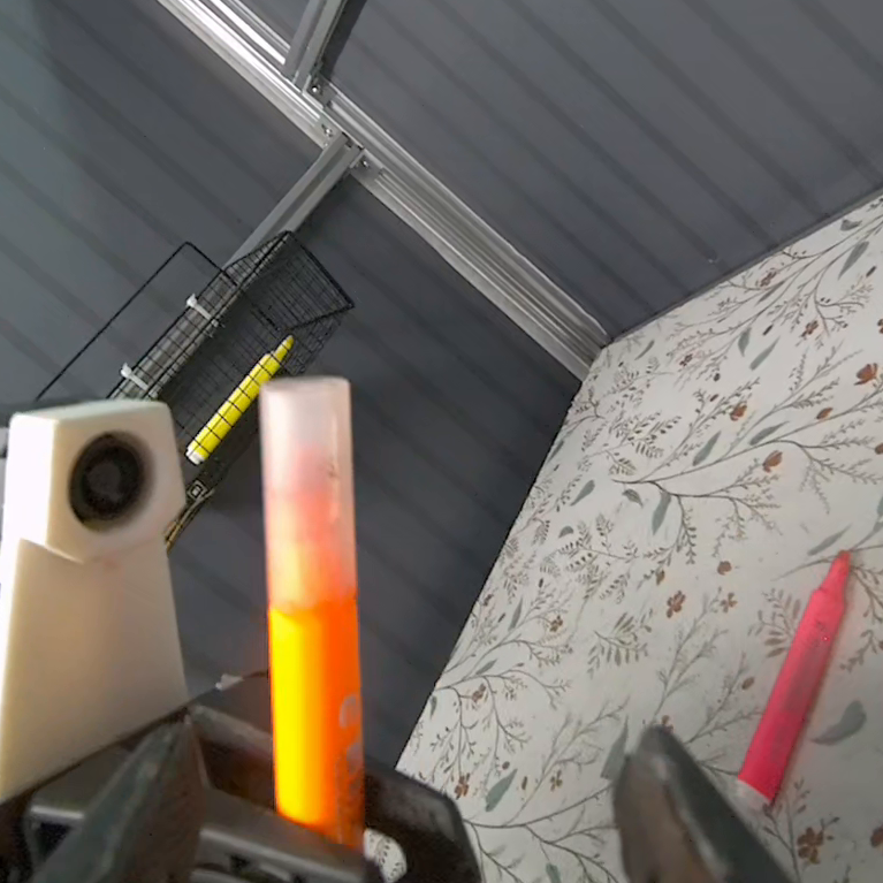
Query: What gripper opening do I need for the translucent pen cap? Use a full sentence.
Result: The width of the translucent pen cap is 1.5 cm.
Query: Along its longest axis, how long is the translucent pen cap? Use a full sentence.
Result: The span of the translucent pen cap along its longest direction is 3.5 cm.
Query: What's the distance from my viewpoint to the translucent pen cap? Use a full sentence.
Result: Judging by eye, the translucent pen cap is 12.7 cm from the camera.
